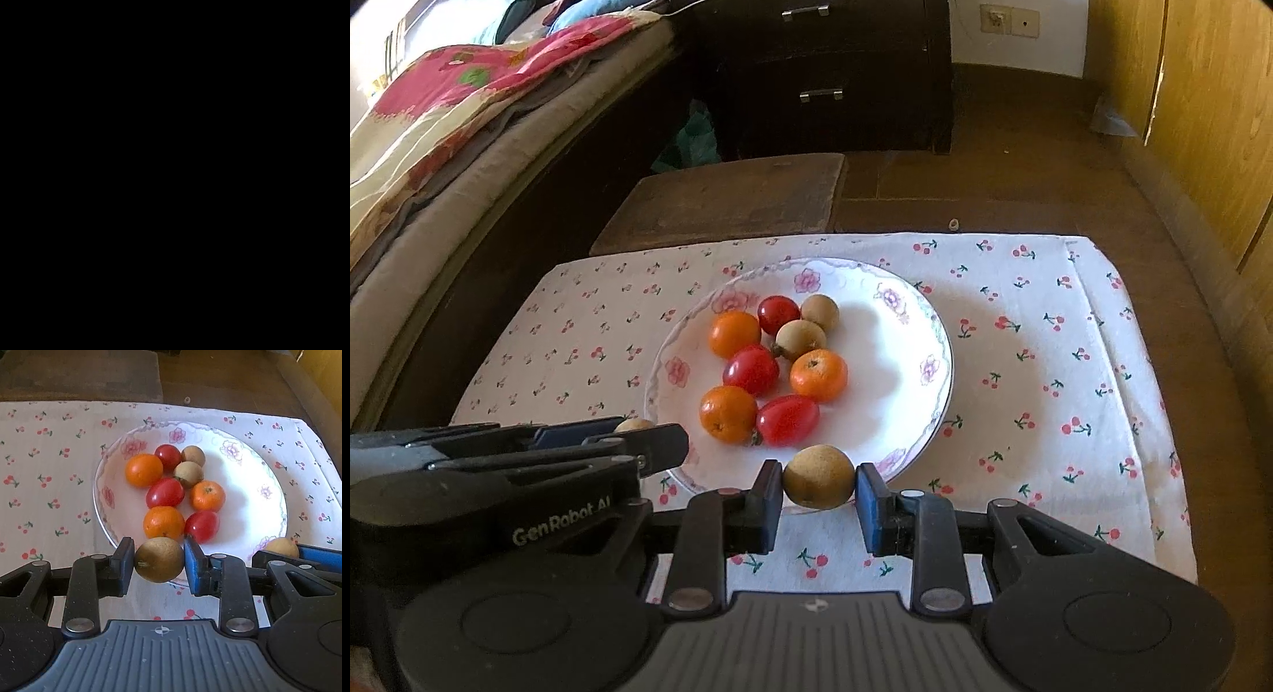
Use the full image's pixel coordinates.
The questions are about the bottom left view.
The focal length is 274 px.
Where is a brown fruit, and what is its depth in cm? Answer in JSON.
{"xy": [158, 560], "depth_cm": 13.6}
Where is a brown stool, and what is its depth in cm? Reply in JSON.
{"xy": [75, 370], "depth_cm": 38.0}
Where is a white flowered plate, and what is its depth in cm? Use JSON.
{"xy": [253, 491], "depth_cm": 28.3}
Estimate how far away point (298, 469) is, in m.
0.339
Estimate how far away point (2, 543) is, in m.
0.212
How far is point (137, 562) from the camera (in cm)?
13.9
